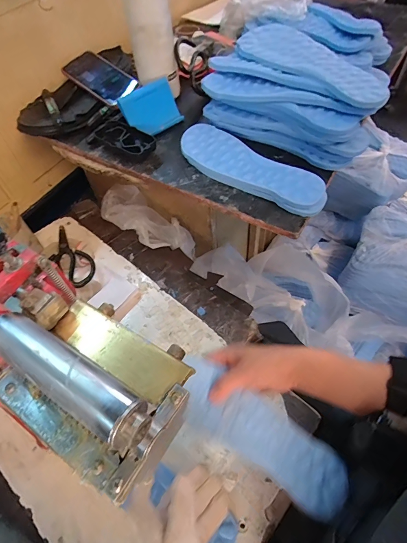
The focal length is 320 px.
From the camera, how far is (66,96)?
605 mm

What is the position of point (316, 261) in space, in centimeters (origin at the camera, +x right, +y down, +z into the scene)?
(39.2, -3.3, 110.9)

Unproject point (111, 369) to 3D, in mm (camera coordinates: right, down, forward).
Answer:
(-89, 95, 310)

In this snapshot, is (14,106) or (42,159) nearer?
(14,106)

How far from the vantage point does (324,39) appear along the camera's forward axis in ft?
1.89

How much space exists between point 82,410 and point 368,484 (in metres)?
0.32

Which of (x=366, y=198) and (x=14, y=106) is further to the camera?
(x=366, y=198)

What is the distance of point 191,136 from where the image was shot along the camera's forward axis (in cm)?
52.7

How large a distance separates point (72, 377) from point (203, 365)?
167 mm

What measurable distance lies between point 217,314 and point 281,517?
303mm

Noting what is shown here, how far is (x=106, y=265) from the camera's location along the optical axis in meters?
0.64

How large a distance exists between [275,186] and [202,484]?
382 mm

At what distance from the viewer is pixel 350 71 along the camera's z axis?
45.4cm

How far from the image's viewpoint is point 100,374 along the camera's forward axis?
0.26 metres

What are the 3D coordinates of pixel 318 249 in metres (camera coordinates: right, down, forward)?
(0.409, -0.079, 1.137)

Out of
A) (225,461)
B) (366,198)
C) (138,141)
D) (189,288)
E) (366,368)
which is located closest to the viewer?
(366,368)

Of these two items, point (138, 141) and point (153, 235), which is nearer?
point (138, 141)

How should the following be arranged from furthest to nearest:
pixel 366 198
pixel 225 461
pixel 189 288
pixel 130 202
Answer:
pixel 366 198 → pixel 130 202 → pixel 189 288 → pixel 225 461

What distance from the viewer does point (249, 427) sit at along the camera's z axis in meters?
0.36

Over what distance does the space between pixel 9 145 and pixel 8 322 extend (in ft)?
1.57

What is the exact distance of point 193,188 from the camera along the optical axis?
1.617ft

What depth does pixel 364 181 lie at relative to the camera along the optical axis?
102.7 centimetres

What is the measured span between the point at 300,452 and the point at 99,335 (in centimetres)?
25.5
